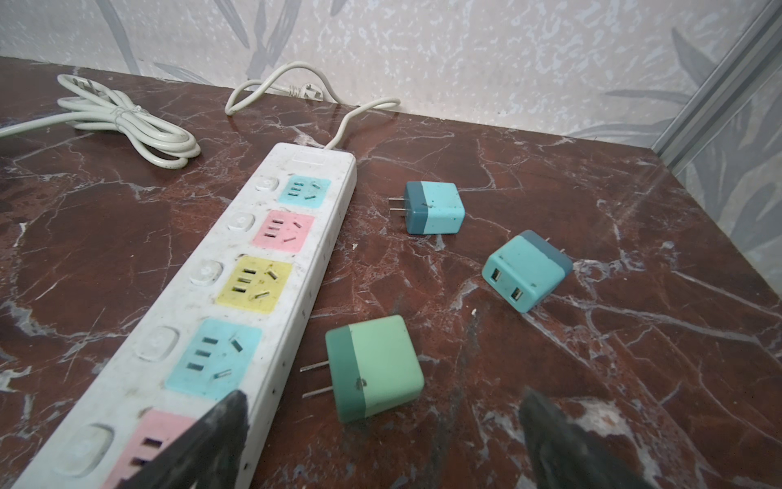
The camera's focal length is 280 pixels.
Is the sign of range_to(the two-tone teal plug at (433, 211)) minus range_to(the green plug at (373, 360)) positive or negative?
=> positive
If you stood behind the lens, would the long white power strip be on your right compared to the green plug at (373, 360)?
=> no
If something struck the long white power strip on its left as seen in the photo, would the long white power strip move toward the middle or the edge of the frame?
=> the middle
